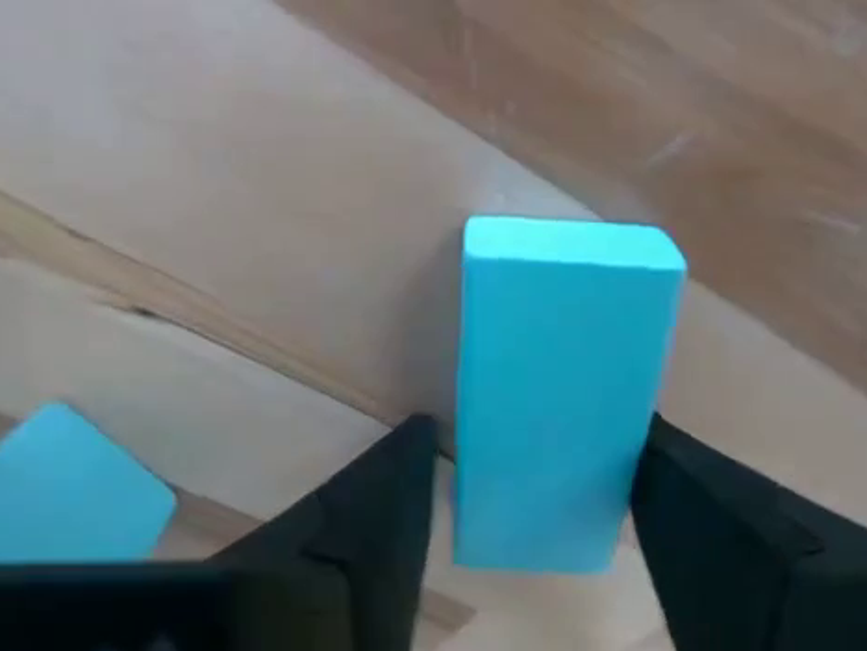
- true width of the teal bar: 2.9 centimeters.
